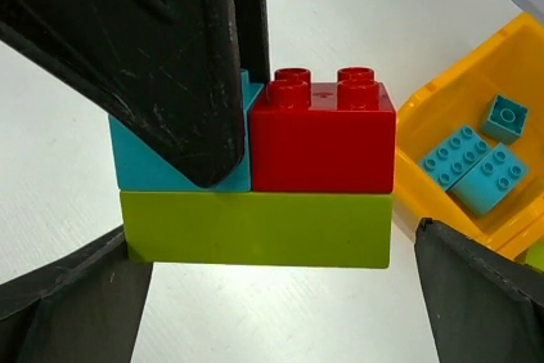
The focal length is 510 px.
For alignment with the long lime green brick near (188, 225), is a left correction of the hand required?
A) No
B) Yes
B
